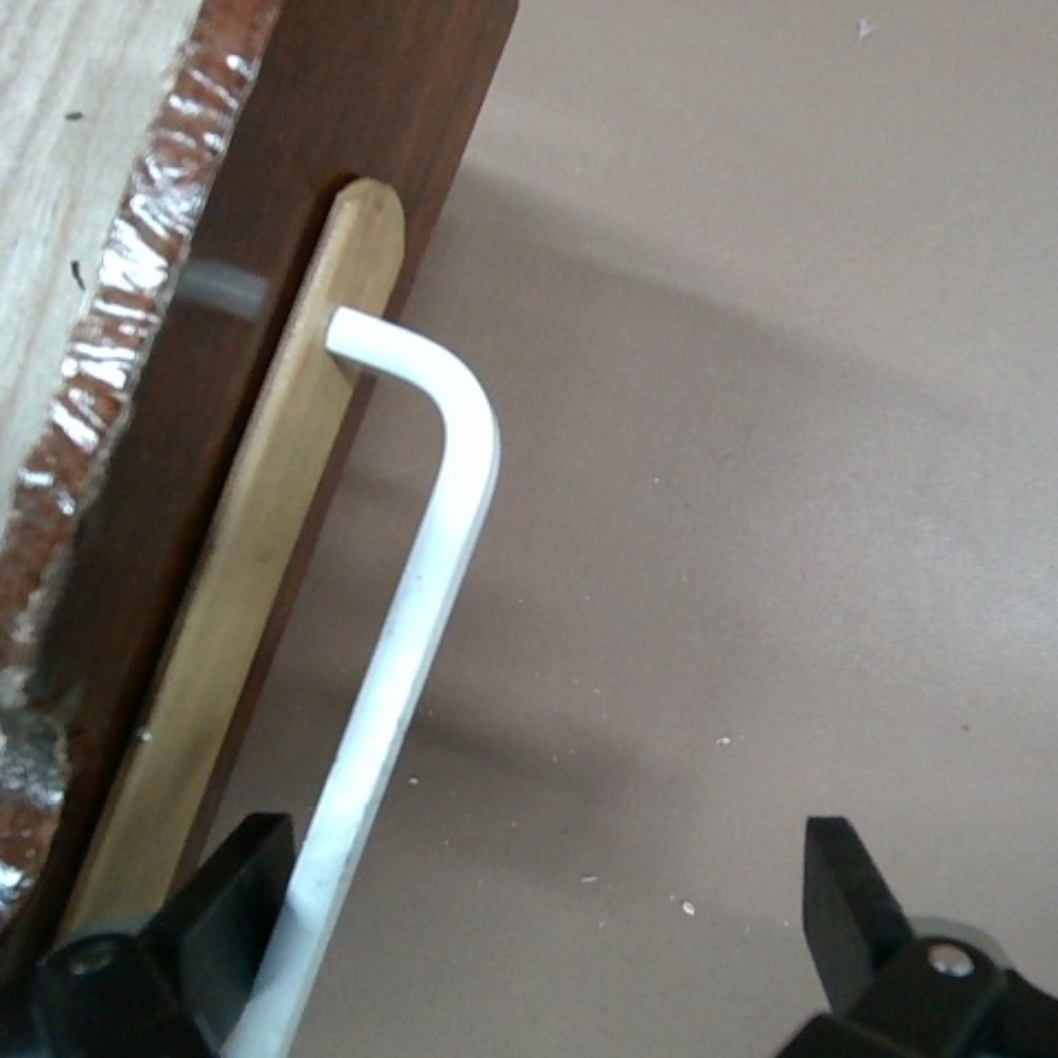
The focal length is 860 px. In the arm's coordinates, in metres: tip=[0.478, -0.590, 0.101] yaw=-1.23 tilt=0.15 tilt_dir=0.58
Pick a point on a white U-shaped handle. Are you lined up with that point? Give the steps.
White U-shaped handle: at (382, 347)
Going straight down, the gripper lands at: (587, 753)
Gap right in the image ≈ -0.022 m
Gap up in the image ≈ 0.090 m
Image right, in the arm's axes = (cos(yaw), sin(yaw)) = (cos(-1.23), sin(-1.23)) = (0.334, -0.942)
Image up, in the arm's axes = (-sin(yaw), cos(yaw)) = (0.942, 0.334)
Move = gap right * image right + gap up * image up = -0.022 * (0.334, -0.942) + 0.090 * (0.942, 0.334) = (0.077, 0.051) m
Goal = tip + move = (0.478, -0.590) + (0.077, 0.051) = (0.555, -0.539) m
Distance to move = sqrt(0.077^2 + 0.051^2) = 0.092 m
Lined up (within 0.02 m)? 0.092 >= 0.02, so no
